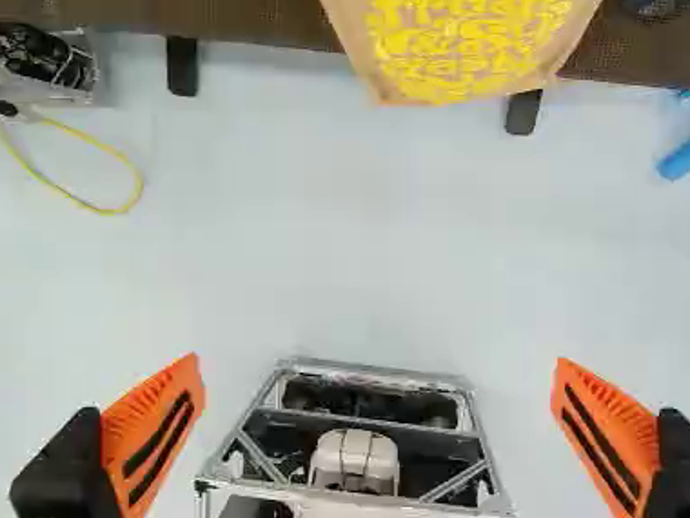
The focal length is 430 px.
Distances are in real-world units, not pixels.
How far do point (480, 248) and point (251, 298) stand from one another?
0.673 meters

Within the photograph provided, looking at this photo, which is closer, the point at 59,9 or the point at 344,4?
the point at 344,4

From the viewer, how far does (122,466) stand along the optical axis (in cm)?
12.6

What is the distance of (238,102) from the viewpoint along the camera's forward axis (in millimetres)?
1196

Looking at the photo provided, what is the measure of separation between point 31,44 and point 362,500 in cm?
109.2

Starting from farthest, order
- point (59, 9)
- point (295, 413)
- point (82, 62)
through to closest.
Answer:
point (82, 62) > point (295, 413) > point (59, 9)

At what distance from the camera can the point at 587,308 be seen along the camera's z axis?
1176 mm

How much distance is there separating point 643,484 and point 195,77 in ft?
4.247

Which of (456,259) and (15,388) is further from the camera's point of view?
(15,388)

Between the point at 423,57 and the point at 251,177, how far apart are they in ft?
2.909

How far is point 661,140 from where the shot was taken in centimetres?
107.9

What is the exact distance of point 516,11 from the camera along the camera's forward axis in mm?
335

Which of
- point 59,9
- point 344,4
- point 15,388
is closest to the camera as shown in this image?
point 344,4

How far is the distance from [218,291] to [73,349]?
503 millimetres

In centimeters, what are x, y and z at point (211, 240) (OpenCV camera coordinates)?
(-37.5, -5.1, 127.3)

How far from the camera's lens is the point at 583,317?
3.877 feet

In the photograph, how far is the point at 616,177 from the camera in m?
1.110

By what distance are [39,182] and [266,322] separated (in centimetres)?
74.6

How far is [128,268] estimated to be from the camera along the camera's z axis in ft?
4.315

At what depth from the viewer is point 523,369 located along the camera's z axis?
4.058 feet

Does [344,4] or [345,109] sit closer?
[344,4]

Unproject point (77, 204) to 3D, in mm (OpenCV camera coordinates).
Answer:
(-754, -153, 1296)

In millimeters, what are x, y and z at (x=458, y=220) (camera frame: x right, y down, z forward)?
(315, -106, 1184)
